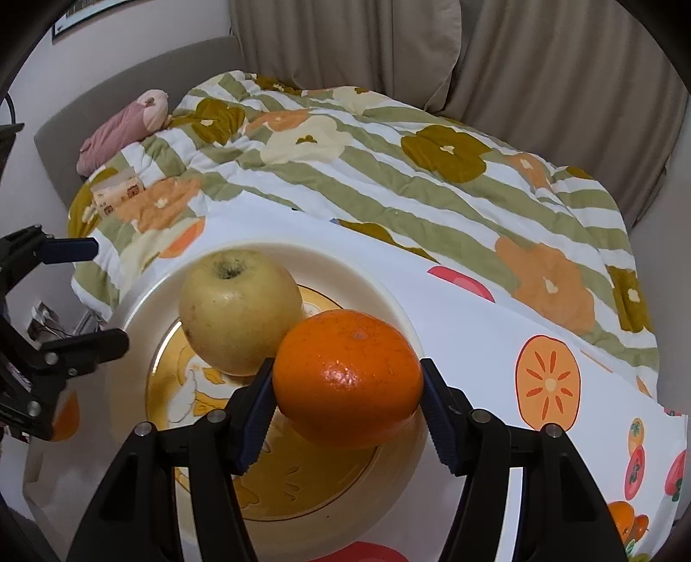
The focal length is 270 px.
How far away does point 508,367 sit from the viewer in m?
0.165

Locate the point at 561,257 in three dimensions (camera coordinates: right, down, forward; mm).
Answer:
(501, -90, 461)

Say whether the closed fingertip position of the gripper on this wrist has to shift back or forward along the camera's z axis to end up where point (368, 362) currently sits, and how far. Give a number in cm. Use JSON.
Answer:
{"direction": "back", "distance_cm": 4.1}

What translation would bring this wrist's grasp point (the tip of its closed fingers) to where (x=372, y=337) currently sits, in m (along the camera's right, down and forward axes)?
(0.008, -0.021, -0.034)

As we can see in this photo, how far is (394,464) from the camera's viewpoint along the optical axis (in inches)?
4.41

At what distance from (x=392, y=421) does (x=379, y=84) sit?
124.8cm

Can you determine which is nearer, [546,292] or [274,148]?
[546,292]

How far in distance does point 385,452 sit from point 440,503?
0.057 meters

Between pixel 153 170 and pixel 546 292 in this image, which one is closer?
pixel 546 292

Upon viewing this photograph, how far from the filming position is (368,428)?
0.084m

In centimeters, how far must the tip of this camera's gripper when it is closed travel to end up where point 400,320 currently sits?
4.1

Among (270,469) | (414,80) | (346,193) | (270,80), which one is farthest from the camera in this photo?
(270,80)

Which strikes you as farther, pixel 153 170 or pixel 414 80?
pixel 414 80

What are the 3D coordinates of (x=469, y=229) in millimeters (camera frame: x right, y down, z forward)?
(252, -135, 488)

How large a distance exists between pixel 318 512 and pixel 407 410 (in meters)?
0.087

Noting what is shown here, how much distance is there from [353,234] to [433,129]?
0.700 m

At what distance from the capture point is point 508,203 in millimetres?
523

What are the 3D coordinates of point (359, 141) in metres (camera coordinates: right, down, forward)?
(0.035, -0.430, 0.647)

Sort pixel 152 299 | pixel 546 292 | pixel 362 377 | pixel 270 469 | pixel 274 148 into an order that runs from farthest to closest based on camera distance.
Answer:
pixel 274 148 > pixel 546 292 > pixel 152 299 > pixel 270 469 > pixel 362 377

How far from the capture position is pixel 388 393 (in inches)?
3.32

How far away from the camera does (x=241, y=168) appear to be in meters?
0.623

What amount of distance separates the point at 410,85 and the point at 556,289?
88.8cm

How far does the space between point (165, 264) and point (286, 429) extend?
0.592 ft

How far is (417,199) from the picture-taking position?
55.6 centimetres

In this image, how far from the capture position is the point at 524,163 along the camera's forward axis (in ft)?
2.185

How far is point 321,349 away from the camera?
0.092 metres

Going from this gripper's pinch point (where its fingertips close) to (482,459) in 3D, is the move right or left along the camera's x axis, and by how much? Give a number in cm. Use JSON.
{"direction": "right", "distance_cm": 3.5}
